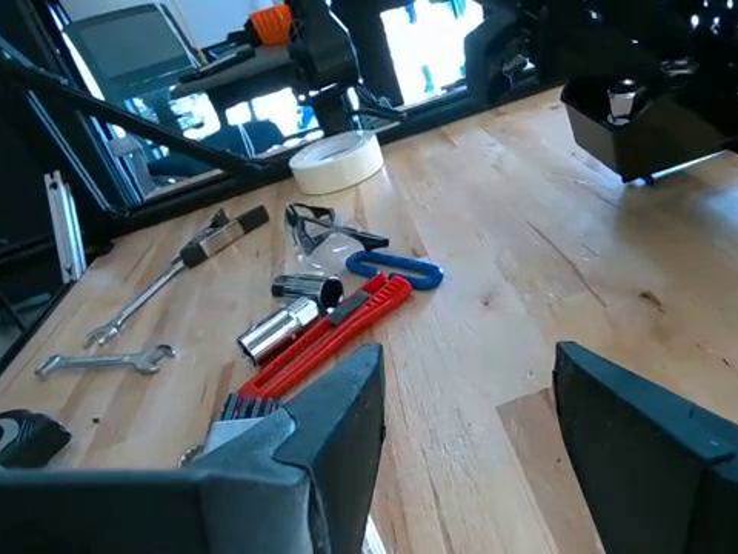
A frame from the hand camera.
Of pixel [491, 54] and pixel [438, 271], the one nearer the lens is pixel [491, 54].
Looking through the camera, pixel [166, 319] is about 19.0 in away.
The camera sees pixel [566, 173] at a depth of 18.1 in.
When pixel [377, 510] and pixel [729, 51] are compared by camera distance, the farther is pixel [729, 51].
The range from the camera to pixel [319, 282] is 15.4 in.
The real-world distance between pixel [166, 319] and pixel [729, 51] is approximately 19.7 in.
